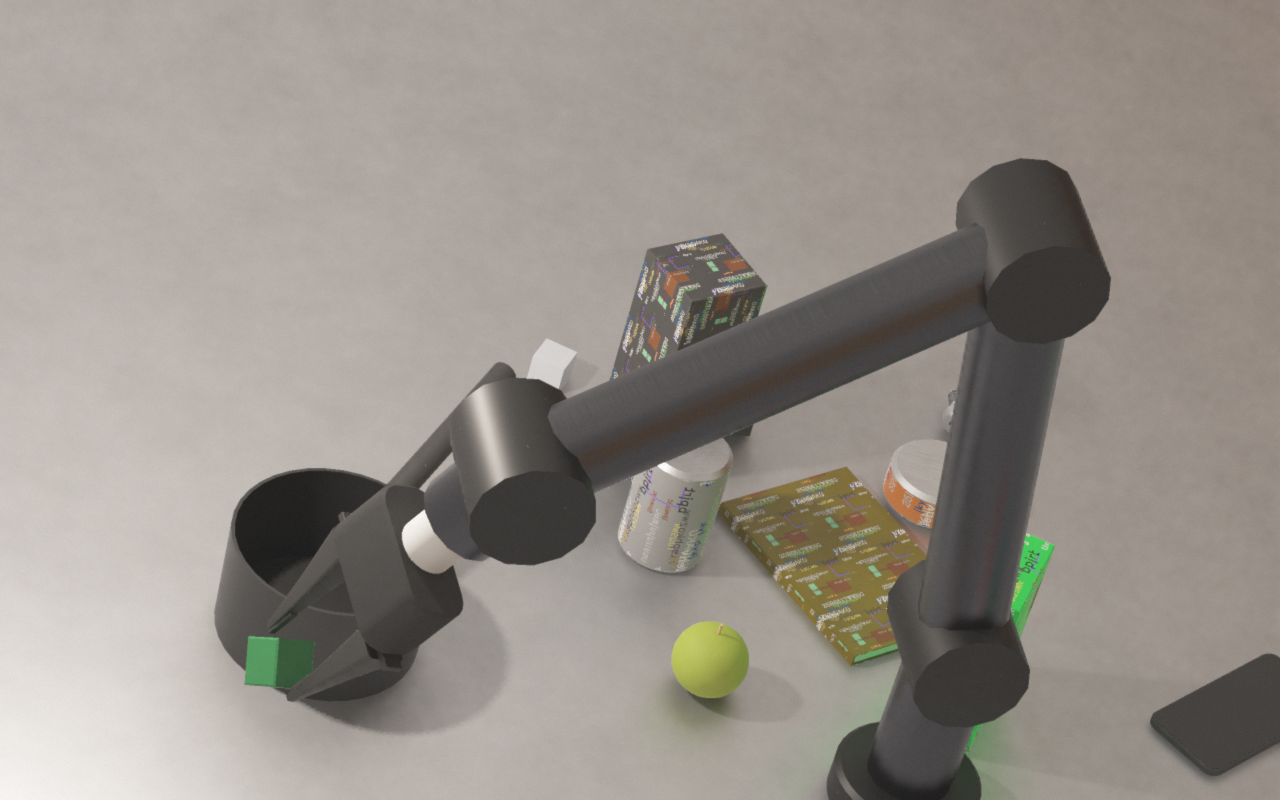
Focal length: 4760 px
How much distance separates the camera from pixel <67, 174>?
It's 416 centimeters away.

closest to cam between the cube at pixel <552, 364> and pixel <480, 413>?
Should be pixel <480, 413>.

How much is the distance from the cube at pixel <552, 364> to the phone at pixel <1226, 717>?
About 64 centimeters apart.

what depth is the phone at pixel <1226, 717> at
The depth is 394 centimeters.

